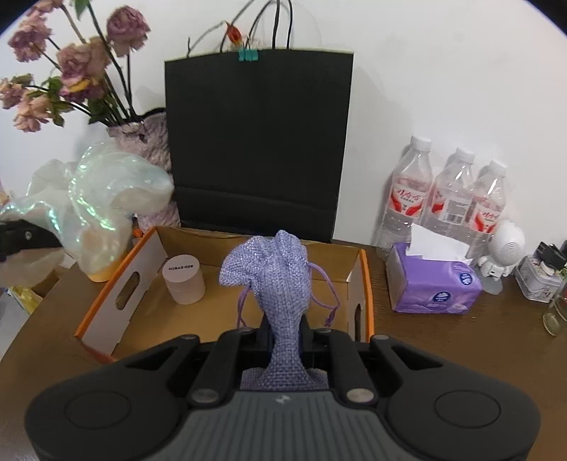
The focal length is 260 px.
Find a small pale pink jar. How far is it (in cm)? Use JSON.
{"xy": [183, 280], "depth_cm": 33.7}
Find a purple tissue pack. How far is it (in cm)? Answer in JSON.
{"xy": [432, 284], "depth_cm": 32.3}
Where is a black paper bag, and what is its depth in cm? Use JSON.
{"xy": [259, 142], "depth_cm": 31.1}
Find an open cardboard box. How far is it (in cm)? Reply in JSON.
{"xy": [142, 262], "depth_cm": 36.7}
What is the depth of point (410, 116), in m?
0.34
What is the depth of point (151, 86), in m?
0.40
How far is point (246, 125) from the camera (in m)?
0.30
